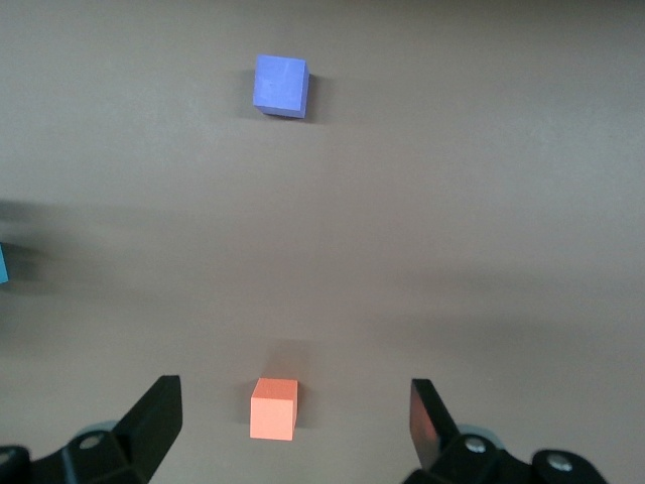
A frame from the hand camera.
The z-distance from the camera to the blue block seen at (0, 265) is 58.0 centimetres.
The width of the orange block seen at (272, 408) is 6.8 centimetres.
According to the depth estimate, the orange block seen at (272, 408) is 54.8 centimetres from the camera.
